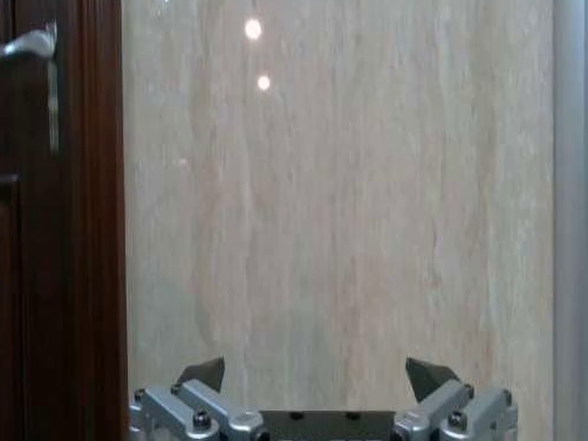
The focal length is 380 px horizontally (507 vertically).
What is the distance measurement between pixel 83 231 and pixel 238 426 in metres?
0.355

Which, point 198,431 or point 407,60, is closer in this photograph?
point 198,431

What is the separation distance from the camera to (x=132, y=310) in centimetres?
42.7

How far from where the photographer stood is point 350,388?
430 mm

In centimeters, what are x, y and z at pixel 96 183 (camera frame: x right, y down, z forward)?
(-21.2, -3.0, 40.9)

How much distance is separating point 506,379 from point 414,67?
0.964 feet

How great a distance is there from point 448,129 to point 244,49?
0.797 feet

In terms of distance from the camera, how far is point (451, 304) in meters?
0.436

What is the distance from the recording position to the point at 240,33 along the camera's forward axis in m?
0.436

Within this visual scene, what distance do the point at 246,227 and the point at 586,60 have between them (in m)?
0.394

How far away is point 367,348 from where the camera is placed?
17.00 inches

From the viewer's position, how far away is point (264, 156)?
434 millimetres

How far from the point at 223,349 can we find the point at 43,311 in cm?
28.1

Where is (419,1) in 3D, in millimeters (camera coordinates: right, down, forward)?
(144, -188, 442)

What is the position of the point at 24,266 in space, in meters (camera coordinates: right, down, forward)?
(-0.372, 0.048, 0.521)

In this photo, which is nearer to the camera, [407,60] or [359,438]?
[359,438]

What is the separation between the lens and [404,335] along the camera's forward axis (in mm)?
433

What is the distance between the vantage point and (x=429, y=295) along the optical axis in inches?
17.13

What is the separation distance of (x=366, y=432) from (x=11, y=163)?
1.906 ft

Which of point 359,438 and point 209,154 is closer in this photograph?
point 359,438

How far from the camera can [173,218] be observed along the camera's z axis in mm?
430
